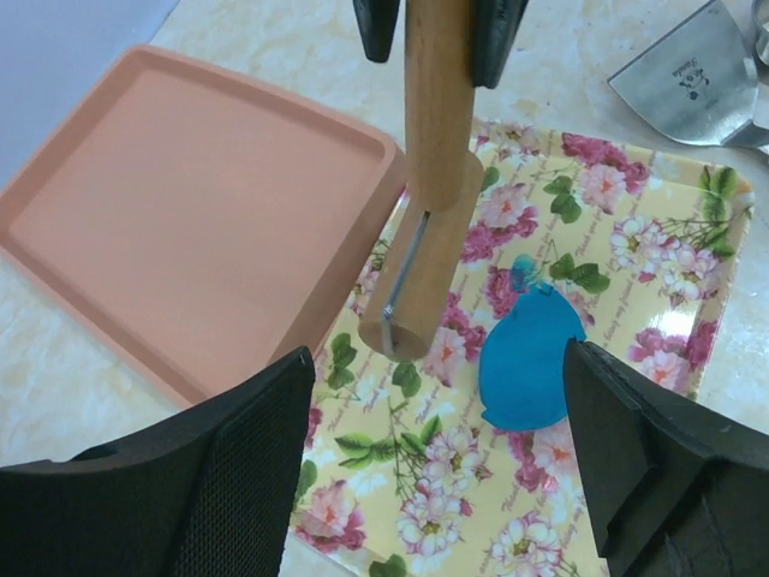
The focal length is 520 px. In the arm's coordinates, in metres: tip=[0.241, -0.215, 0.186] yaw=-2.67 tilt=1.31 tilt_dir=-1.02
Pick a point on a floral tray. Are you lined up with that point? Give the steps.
Floral tray: pixel (439, 495)
Where the gripper would land if lowered straight down: (527, 432)
Error right in the picture ≈ -0.056 m
Error up in the picture ≈ -0.030 m
Picture right, in the arm's axes = (cos(yaw), sin(yaw)) = (cos(-2.67), sin(-2.67)) = (-0.891, -0.454)
Picture up, in the arm's axes = (-sin(yaw), cos(yaw)) = (0.454, -0.891)
Move = error right × picture right + error up × picture up = -0.056 × (-0.891, -0.454) + (-0.030) × (0.454, -0.891) = (0.036, 0.052) m
New position = tip + move = (0.241, -0.215) + (0.036, 0.052) = (0.277, -0.163) m
Length of the move = √(0.036² + 0.052²) = 0.063 m
Lined up (within 0.02 m)? 0.063 ≥ 0.02, so no
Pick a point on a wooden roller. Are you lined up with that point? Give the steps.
Wooden roller: pixel (446, 171)
Where the gripper would land if lowered straight down: (527, 432)
Error right in the picture ≈ -0.001 m
Error up in the picture ≈ 0.068 m
Picture right, in the arm's axes = (cos(yaw), sin(yaw)) = (cos(-2.67), sin(-2.67)) = (-0.891, -0.454)
Picture up, in the arm's axes = (-sin(yaw), cos(yaw)) = (0.454, -0.891)
Move = error right × picture right + error up × picture up = -0.001 × (-0.891, -0.454) + 0.068 × (0.454, -0.891) = (0.032, -0.060) m
New position = tip + move = (0.241, -0.215) + (0.032, -0.060) = (0.273, -0.275) m
Length of the move = √(0.032² + (-0.060)²) = 0.068 m
Lined up (within 0.02 m)? 0.068 ≥ 0.02, so no
